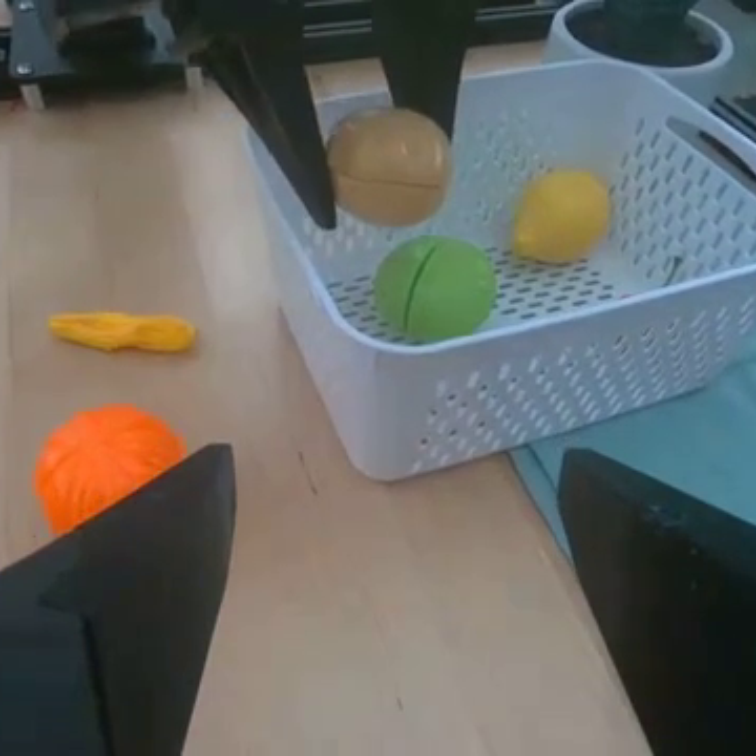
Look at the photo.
For the next grasp on the orange fruit seen at (103, 463), shift left or shift right? Answer: left
does the gripper's pointing line pass within 3 centimetres of the basket seen at (570, 358)
(Y/N) Answer: N
If the hand keeps moving straight where it points, how far until the fingertips are level with the orange fruit seen at (103, 463)? Round it. Spell it out. Answer: eleven centimetres
